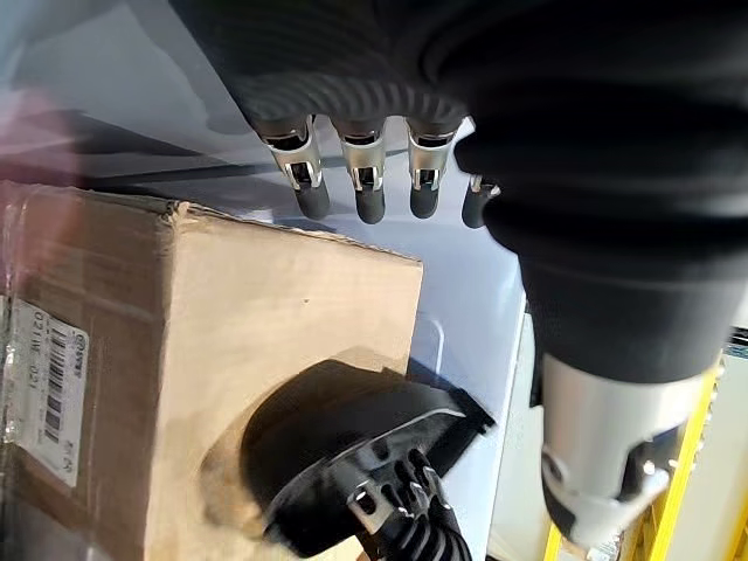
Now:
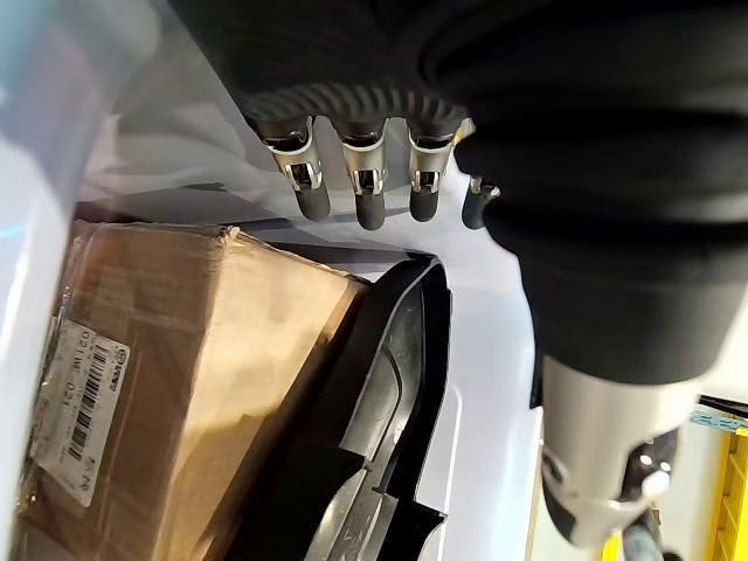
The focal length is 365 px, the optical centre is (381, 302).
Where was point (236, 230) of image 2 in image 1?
[186, 205]
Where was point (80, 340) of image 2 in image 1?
[34, 321]
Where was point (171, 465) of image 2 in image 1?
[150, 454]
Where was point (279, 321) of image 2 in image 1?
[250, 298]
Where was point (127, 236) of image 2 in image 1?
[64, 207]
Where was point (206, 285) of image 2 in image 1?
[159, 271]
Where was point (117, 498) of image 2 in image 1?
[101, 482]
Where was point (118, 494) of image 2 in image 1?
[102, 478]
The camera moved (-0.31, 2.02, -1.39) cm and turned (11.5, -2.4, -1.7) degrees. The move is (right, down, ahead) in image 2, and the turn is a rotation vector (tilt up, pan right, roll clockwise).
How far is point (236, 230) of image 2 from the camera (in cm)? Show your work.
In image 1: (186, 205)
Lens distortion: small
Without the rotation = (186, 205) rotated by (-11.5, 2.4, 1.7) degrees = (213, 276)
Shift in y = 276 - 230 = 46 px
Pixels from centre = 276 - 302 = -26 px
Depth = (focal length * move down - pixels from centre * move ahead) / shift = (365 * 2.02 - (-26) * (-1.39)) / 46 = (737.3 - 36.14) / 46 = 701.16 / 46 = 15.2 cm
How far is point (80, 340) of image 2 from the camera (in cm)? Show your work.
In image 1: (34, 321)
Lens distortion: small
Without the rotation = (34, 321) rotated by (-11.5, 2.4, 1.7) degrees = (52, 384)
Shift in y = 384 - 340 = 44 px
Pixels from centre = 384 - 302 = 82 px
Depth = (focal length * move down - pixels from centre * move ahead) / shift = (365 * 2.02 - 82 * (-1.39)) / 44 = (737.3 - (-113.98)) / 44 = 851.28 / 44 = 19.3 cm
